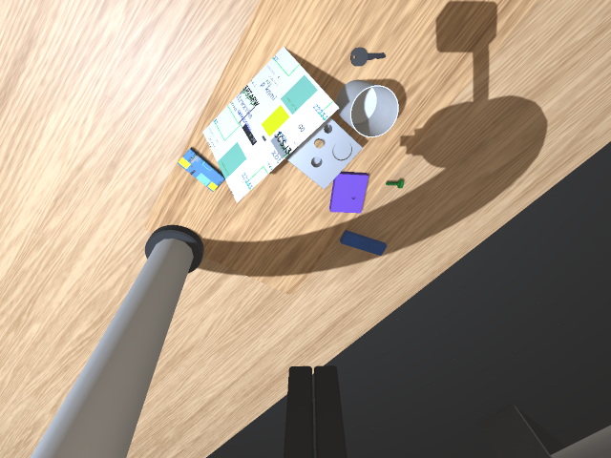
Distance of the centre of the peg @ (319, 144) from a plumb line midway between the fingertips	53 mm
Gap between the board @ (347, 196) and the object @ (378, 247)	40 mm
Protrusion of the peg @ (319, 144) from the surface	8 mm
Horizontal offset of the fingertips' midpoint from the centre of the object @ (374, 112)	122 mm
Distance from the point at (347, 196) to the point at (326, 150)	99 mm
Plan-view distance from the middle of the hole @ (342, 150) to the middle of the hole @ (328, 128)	36 mm
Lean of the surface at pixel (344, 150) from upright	89 deg
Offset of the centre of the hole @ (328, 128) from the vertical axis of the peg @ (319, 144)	22 mm
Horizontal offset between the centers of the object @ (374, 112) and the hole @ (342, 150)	62 mm
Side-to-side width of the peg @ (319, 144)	11 mm
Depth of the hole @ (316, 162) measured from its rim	14 mm
